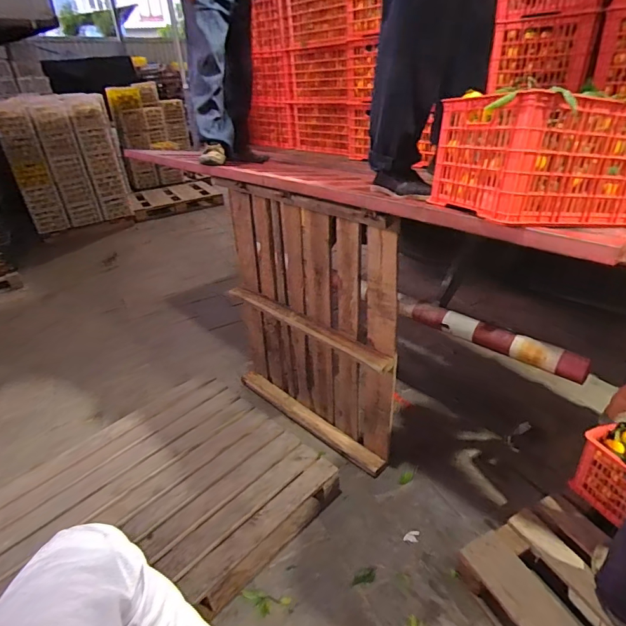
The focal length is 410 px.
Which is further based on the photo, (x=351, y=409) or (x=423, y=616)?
(x=351, y=409)

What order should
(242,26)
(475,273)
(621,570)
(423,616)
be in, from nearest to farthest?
1. (621,570)
2. (423,616)
3. (242,26)
4. (475,273)

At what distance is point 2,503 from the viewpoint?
5.552ft

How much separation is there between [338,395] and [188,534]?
0.836 m

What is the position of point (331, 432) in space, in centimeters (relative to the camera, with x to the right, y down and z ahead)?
(9.1, 58.3, 201.5)

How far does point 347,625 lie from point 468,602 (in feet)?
1.339

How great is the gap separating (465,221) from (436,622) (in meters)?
1.268

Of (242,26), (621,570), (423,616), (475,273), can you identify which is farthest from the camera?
(475,273)

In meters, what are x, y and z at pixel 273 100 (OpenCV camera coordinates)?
(-0.244, -1.307, 2.548)

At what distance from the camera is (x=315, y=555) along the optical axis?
5.005ft

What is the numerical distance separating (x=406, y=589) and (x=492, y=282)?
4.977 ft

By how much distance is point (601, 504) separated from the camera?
4.741ft

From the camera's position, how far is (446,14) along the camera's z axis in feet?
3.317

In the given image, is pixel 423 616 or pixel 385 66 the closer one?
pixel 385 66

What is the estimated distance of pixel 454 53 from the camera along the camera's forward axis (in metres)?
1.116

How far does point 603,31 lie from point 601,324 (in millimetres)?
1438

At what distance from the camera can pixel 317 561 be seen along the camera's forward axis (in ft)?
4.951

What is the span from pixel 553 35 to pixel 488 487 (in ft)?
5.611

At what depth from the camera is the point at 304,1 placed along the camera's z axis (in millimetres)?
2022

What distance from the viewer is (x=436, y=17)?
3.320ft

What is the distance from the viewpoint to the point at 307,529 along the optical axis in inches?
63.93

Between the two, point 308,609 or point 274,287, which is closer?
point 308,609

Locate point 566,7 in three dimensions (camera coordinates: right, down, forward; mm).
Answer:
(786, -948, 1286)
